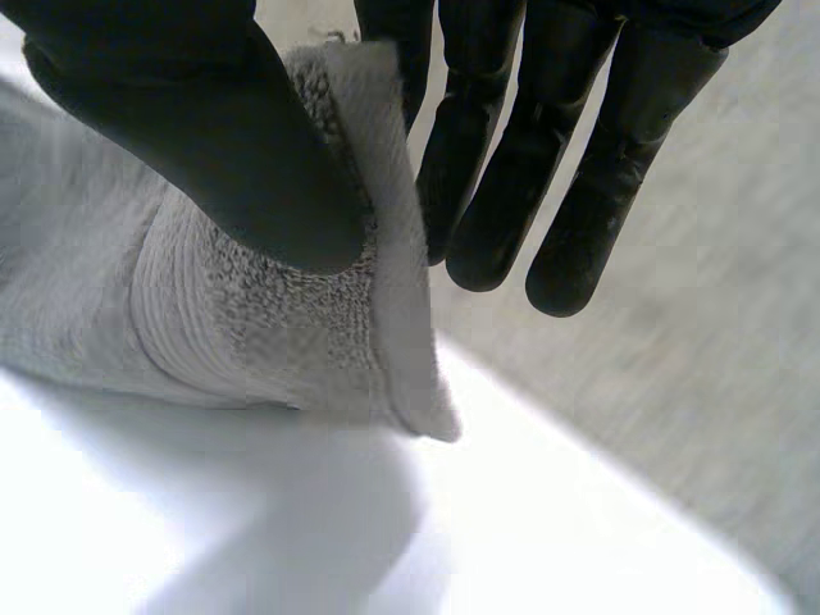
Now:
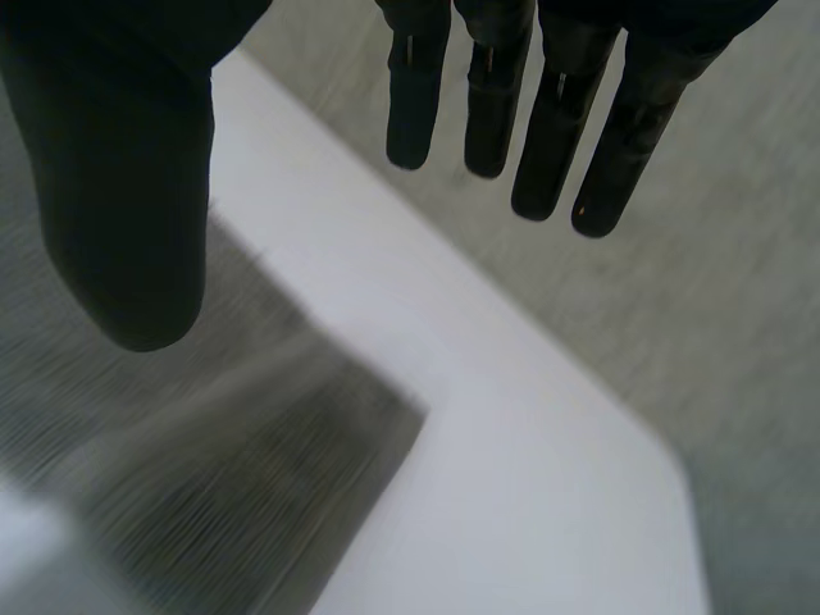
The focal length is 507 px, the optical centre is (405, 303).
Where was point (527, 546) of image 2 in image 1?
out of view
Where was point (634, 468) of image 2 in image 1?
out of view
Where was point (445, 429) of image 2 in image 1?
out of view
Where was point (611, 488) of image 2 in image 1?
out of view
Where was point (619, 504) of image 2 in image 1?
out of view
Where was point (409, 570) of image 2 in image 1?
out of view
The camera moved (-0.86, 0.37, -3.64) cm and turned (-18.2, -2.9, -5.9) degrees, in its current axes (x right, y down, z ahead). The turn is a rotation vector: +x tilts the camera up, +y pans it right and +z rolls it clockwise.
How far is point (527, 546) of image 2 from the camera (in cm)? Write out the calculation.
In image 1: out of view, so can't triangulate
Depth by eye ≈ 34.6 cm
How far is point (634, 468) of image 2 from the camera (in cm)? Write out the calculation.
In image 1: out of view, so can't triangulate
Depth by eye ≈ 53.7 cm
